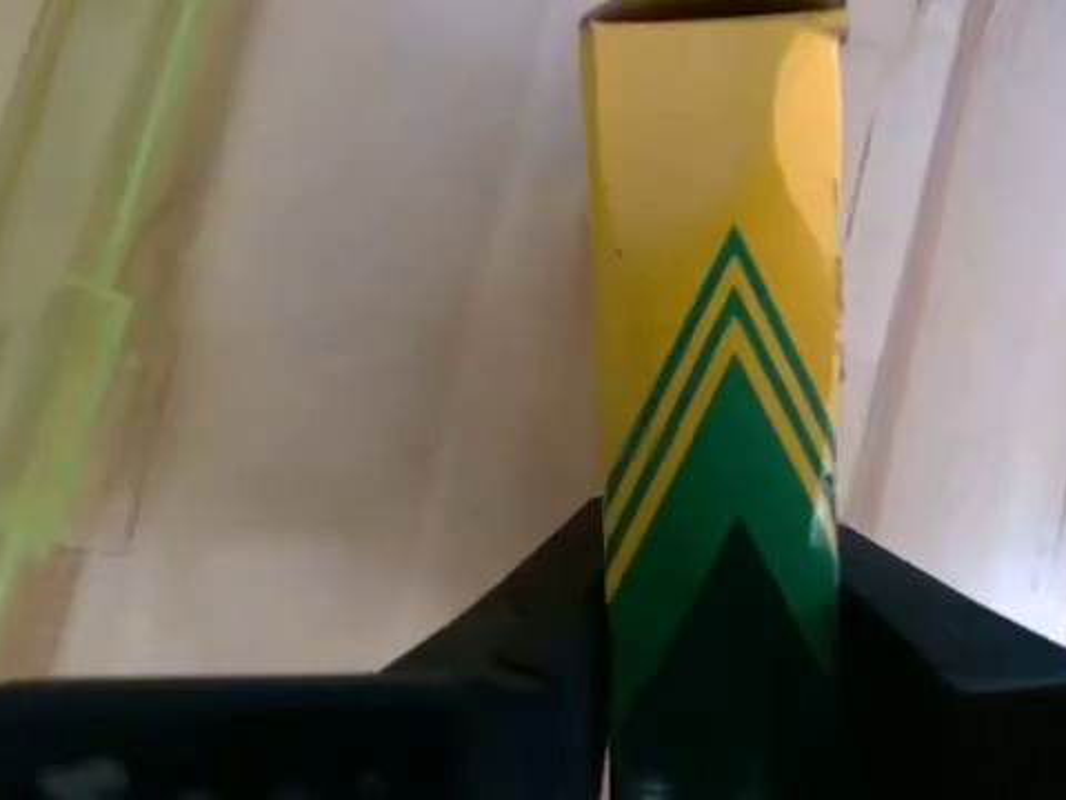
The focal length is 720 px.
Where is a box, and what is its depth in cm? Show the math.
Pixel: (707, 74)
Opposite edges: (602, 399), (836, 399)
Apparent span = 836 - 602 = 234 px
Actual span: about 2.3 cm
Distance = focal length * actual span / apparent span = 720 * 2.3 / 234 = 7.1 cm
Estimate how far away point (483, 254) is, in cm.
13.7
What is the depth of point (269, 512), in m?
0.130
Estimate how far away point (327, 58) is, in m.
0.128
